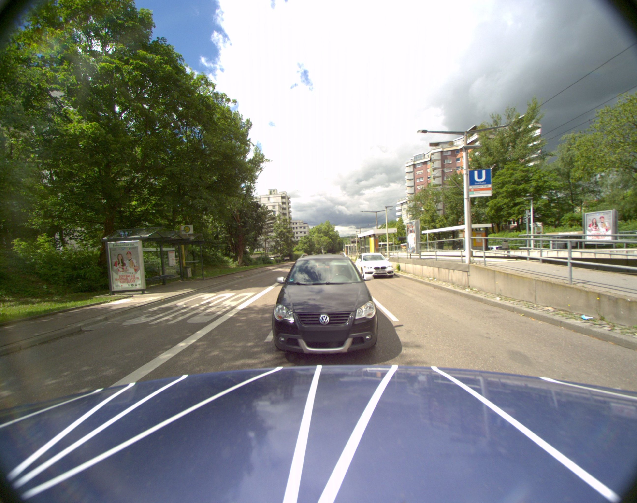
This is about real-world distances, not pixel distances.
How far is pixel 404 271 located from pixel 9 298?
18.1m

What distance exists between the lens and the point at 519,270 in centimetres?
671

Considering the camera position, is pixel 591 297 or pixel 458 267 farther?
pixel 458 267

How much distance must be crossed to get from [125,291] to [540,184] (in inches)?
1972

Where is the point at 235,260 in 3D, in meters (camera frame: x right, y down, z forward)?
(-10.83, 0.84, 28.74)

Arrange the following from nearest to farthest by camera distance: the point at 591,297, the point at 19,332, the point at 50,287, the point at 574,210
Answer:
the point at 591,297 < the point at 19,332 < the point at 50,287 < the point at 574,210

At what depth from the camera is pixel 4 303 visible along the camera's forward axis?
27.5ft

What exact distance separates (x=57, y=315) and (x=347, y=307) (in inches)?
334

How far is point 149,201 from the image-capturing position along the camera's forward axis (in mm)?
15604

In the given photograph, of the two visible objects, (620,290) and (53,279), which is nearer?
(620,290)

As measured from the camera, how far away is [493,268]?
7355mm

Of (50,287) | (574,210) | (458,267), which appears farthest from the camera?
(574,210)

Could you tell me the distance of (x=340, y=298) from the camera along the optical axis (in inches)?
144

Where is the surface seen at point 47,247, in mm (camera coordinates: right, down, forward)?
(-15762, -376, 12948)

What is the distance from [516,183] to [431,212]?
1572 cm

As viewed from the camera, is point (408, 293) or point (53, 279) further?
point (53, 279)

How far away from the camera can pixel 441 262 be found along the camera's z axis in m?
10.5

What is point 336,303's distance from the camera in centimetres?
341

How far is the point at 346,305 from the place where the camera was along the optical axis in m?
3.34

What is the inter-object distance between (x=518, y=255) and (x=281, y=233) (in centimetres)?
3587

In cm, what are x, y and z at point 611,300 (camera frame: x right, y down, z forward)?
(516, 82, 396)

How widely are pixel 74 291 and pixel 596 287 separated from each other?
18.3 m

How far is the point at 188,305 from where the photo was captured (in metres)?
7.82
